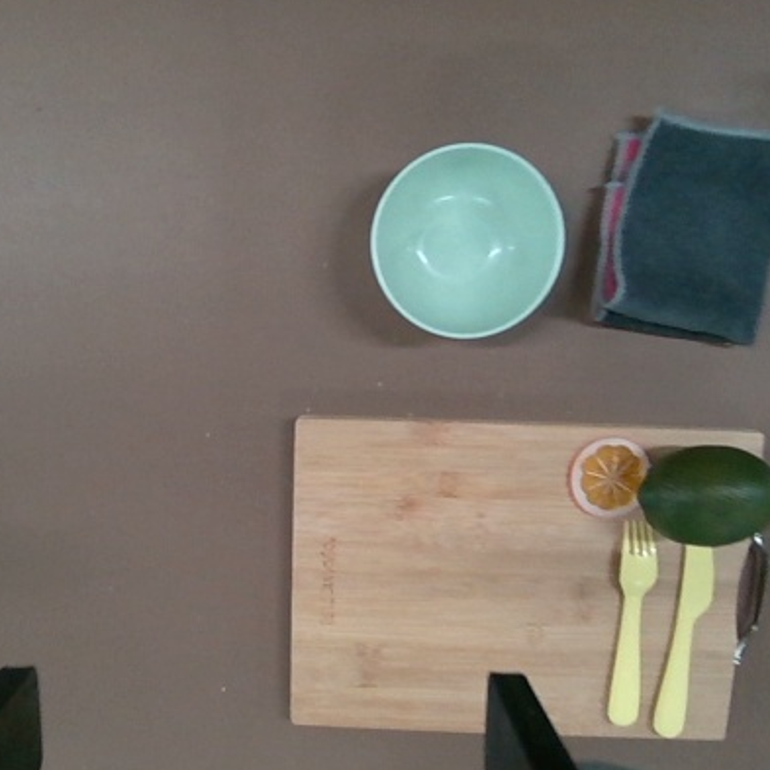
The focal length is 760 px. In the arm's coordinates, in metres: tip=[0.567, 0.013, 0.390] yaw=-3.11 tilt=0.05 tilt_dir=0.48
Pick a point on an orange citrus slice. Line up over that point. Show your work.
Orange citrus slice: at (610, 469)
Going straight down, the gripper lands at: (326, 423)
Error right in the picture ≈ 0.200 m
Error up in the picture ≈ -0.032 m
Picture right, in the arm's axes = (cos(yaw), sin(yaw)) = (cos(-3.11), sin(-3.11)) = (-1.000, -0.032)
Picture up, in the arm's axes = (-sin(yaw), cos(yaw)) = (0.032, -1.000)
Move = error right × picture right + error up × picture up = 0.200 × (-1.000, -0.032) + (-0.032) × (0.032, -1.000) = (-0.201, 0.026) m
Target = tip + move = (0.567, 0.013) + (-0.201, 0.026) = (0.366, 0.039) m
Length of the move = √((-0.201)² + 0.026²) = 0.203 m
Already lined up (within 0.02 m)? 0.203 ≥ 0.02, so no
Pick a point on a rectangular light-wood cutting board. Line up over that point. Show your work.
Rectangular light-wood cutting board: at (453, 567)
Going straight down, the gripper lands at: (326, 423)
Error right in the picture ≈ 0.093 m
Error up in the picture ≈ -0.106 m
Picture right, in the arm's axes = (cos(yaw), sin(yaw)) = (cos(-3.11), sin(-3.11)) = (-1.000, -0.032)
Picture up, in the arm's axes = (-sin(yaw), cos(yaw)) = (0.032, -1.000)
Move = error right × picture right + error up × picture up = 0.093 × (-1.000, -0.032) + (-0.106) × (0.032, -1.000) = (-0.096, 0.103) m
Target = tip + move = (0.567, 0.013) + (-0.096, 0.103) = (0.471, 0.116) m
Length of the move = √((-0.096)² + 0.103²) = 0.141 m
Already lined up (within 0.02 m)? 0.141 ≥ 0.02, so no
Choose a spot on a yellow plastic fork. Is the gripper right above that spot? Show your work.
Yellow plastic fork: at (639, 567)
Going straight down, the gripper lands at: (326, 423)
Error right in the picture ≈ 0.223 m
Error up in the picture ≈ -0.103 m
Picture right, in the arm's axes = (cos(yaw), sin(yaw)) = (cos(-3.11), sin(-3.11)) = (-1.000, -0.032)
Picture up, in the arm's axes = (-sin(yaw), cos(yaw)) = (0.032, -1.000)
Move = error right × picture right + error up × picture up = 0.223 × (-1.000, -0.032) + (-0.103) × (0.032, -1.000) = (-0.226, 0.096) m
Target = tip + move = (0.567, 0.013) + (-0.226, 0.096) = (0.341, 0.109) m
Length of the move = √((-0.226)² + 0.096²) = 0.246 m
Lined up (within 0.02 m)? 0.246 ≥ 0.02, so no
